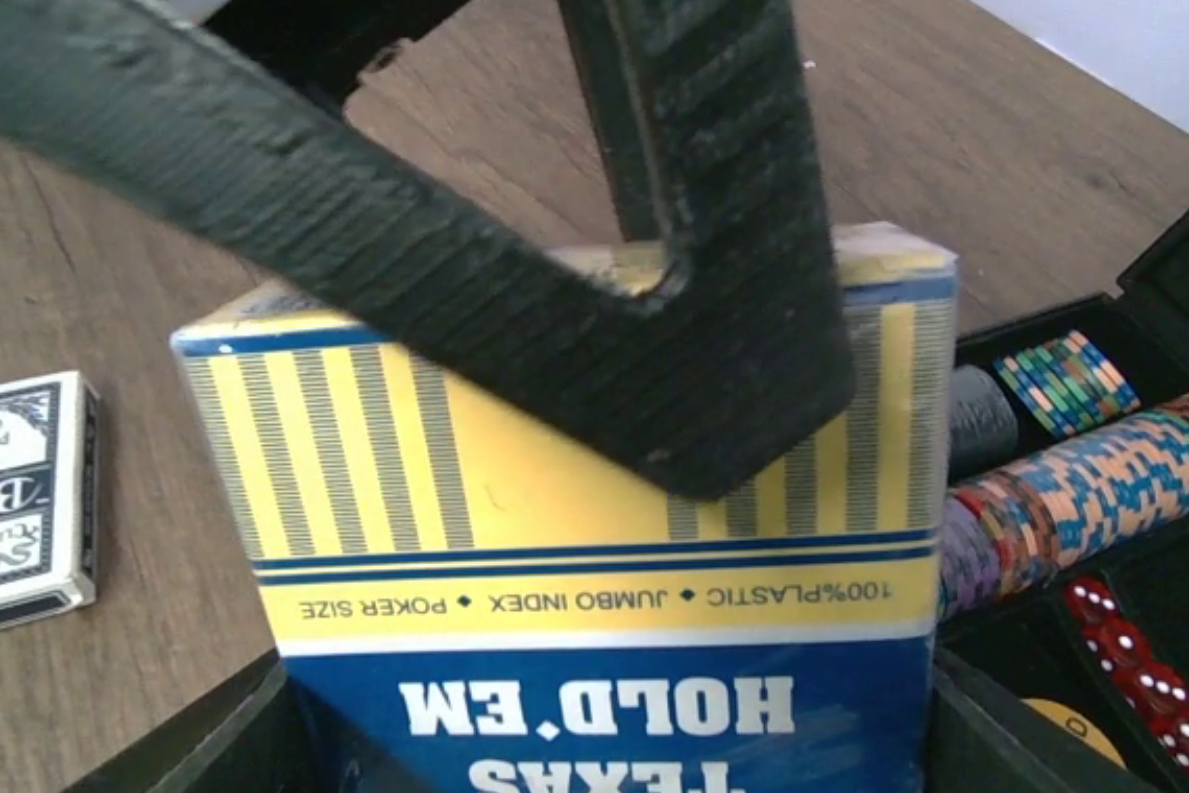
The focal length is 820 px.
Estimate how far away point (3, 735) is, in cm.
24.4
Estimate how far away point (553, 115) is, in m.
0.450
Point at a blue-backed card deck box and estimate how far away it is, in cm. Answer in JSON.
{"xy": [589, 685], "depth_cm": 7.8}
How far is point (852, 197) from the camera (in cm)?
42.6
